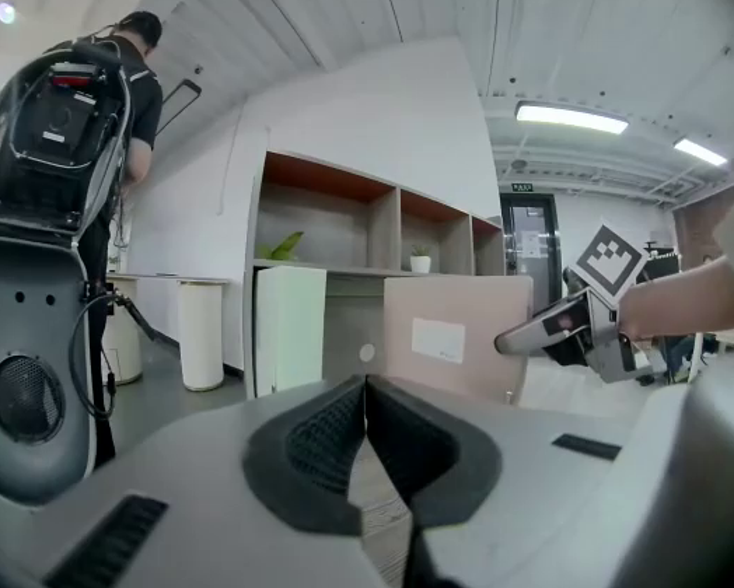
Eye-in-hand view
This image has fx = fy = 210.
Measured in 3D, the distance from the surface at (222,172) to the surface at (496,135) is ten feet.
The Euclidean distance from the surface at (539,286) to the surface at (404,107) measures twelve feet.
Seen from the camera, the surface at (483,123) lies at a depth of three feet.
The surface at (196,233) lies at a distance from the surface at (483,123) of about eight feet.
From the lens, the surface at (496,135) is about six feet away.
